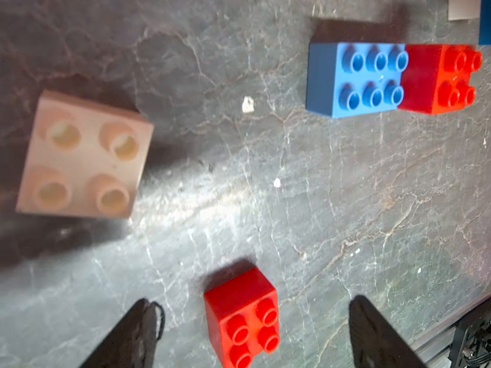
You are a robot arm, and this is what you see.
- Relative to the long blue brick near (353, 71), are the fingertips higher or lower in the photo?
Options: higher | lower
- lower
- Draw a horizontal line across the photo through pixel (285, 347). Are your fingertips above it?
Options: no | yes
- yes
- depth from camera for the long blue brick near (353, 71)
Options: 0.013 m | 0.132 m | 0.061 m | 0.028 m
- 0.132 m
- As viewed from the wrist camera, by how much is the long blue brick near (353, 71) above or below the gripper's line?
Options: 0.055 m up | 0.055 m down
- 0.055 m up
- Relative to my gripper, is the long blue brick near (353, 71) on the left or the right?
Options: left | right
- right
